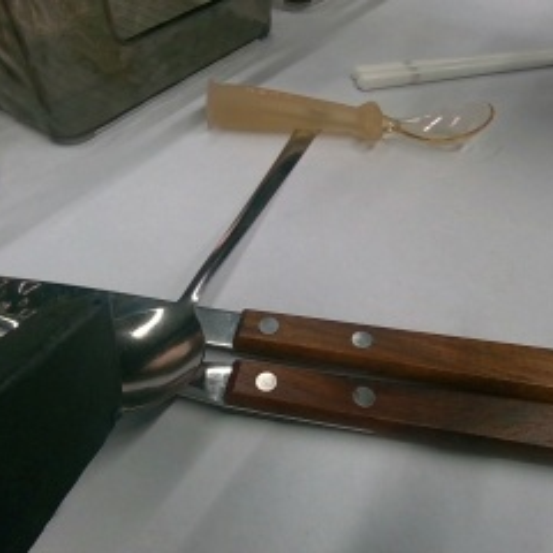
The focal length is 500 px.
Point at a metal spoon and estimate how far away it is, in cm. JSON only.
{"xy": [162, 332], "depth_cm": 13.0}
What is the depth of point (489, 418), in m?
0.134
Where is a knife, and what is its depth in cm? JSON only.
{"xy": [466, 362], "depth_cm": 14.2}
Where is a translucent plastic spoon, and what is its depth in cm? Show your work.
Position in the image: (245, 109)
Edges: (207, 106), (487, 126)
Size in the image = √((487 − 207)² + (126 − 106)²) = 281 px
Actual size ≈ 13.7 cm
Depth = focal length × actual size ÷ size in the image = 500 × 13.7 ÷ 281 = 24.4 cm
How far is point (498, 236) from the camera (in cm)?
19.9
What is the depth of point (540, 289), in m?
0.182
